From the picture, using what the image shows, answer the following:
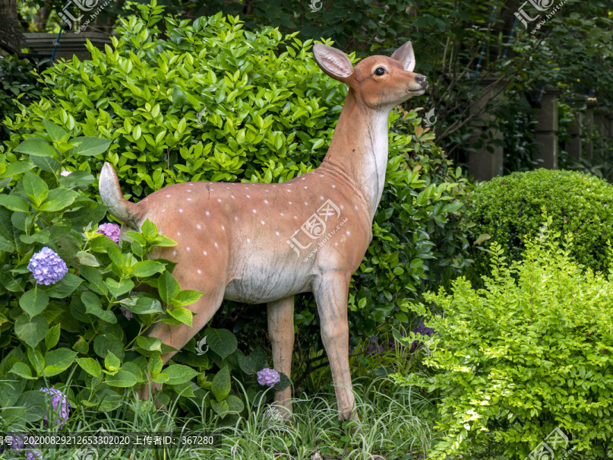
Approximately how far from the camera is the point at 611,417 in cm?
277

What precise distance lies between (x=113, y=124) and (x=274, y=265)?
5.17 ft

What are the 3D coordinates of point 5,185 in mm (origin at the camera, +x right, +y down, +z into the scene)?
(-1418, -211, 2911)

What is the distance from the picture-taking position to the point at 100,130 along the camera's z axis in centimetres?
368

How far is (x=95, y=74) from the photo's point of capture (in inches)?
159

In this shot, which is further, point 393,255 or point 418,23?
point 418,23

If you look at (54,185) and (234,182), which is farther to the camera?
(234,182)

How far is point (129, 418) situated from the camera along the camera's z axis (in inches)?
115

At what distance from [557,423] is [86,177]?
8.20 ft

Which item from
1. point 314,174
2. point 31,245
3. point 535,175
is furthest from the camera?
point 535,175

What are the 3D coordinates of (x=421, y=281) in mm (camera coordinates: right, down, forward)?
(797, 359, 4237)

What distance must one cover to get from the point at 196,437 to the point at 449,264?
8.47 ft

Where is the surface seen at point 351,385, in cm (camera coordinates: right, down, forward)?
(25, 86, 338)

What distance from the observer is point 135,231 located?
9.54 feet

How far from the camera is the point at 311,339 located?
404 cm

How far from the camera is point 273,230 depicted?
3.15 metres

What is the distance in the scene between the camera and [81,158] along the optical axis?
3752mm

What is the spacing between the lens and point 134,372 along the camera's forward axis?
2.81m

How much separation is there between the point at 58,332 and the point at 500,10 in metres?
7.70

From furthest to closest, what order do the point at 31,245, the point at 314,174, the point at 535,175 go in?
the point at 535,175 > the point at 314,174 > the point at 31,245

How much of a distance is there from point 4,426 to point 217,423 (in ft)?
3.56

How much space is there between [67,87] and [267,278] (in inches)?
90.4
